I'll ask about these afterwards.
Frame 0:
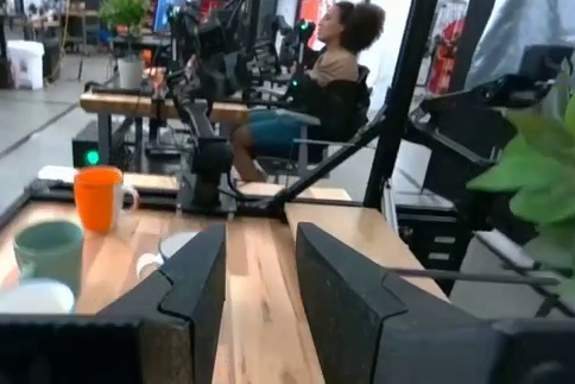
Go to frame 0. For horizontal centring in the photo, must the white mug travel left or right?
right
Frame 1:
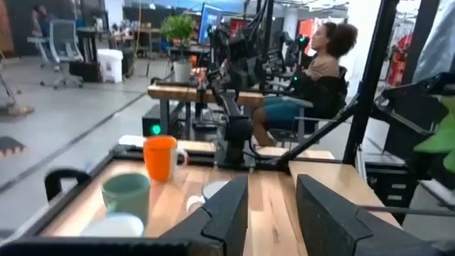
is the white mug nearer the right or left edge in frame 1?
left
